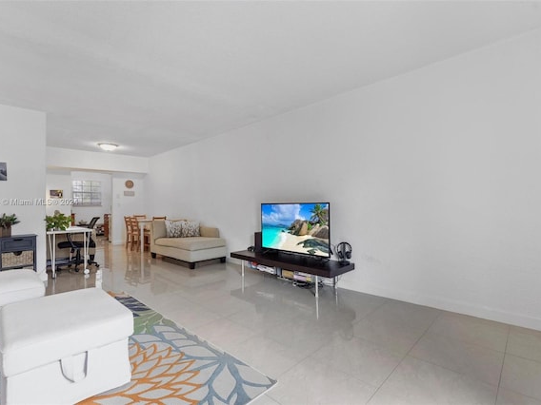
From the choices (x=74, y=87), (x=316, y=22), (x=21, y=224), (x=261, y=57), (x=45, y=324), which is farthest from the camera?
(x=21, y=224)

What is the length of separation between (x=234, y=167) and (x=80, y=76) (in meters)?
2.96

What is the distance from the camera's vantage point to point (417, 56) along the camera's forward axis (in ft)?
9.86

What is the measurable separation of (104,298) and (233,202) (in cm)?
368

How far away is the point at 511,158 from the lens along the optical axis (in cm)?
275

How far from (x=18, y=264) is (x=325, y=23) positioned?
495 centimetres

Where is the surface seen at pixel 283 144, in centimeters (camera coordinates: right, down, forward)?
(21, -99, 472)

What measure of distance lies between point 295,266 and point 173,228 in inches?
137

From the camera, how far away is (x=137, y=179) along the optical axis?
8783 millimetres

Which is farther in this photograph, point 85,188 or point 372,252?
point 85,188

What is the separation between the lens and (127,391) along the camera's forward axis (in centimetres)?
177

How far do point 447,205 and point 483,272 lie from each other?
740mm

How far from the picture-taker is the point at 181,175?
7.13 metres

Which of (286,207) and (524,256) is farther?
(286,207)

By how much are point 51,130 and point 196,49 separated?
174 inches

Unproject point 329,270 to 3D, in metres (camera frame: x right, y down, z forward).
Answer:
(0.68, 0.80, 3.30)

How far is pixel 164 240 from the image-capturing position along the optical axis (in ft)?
19.0

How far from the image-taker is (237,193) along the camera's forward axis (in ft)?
18.3

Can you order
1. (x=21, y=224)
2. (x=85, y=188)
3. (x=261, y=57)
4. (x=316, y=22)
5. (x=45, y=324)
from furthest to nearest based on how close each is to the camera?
(x=85, y=188) > (x=21, y=224) > (x=261, y=57) > (x=316, y=22) > (x=45, y=324)

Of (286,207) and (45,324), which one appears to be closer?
(45,324)

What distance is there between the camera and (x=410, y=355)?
2226 millimetres

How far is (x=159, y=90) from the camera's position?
3.67 metres

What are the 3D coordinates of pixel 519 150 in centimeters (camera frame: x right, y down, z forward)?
(235, -49, 272)
